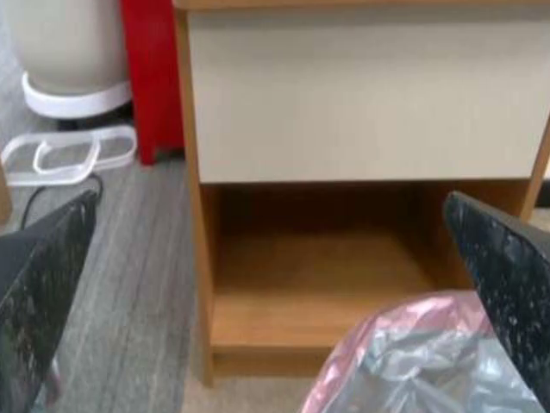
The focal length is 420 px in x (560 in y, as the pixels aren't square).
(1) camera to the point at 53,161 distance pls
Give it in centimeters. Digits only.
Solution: 100.0
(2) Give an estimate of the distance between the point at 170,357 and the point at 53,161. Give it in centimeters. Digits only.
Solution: 58.2
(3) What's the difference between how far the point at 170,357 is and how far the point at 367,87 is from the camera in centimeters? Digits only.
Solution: 23.4
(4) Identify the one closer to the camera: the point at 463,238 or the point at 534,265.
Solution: point at 534,265
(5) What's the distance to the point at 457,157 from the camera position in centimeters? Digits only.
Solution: 46.7
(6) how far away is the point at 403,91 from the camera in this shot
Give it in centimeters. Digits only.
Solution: 42.9
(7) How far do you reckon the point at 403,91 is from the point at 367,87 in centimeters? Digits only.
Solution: 3.6
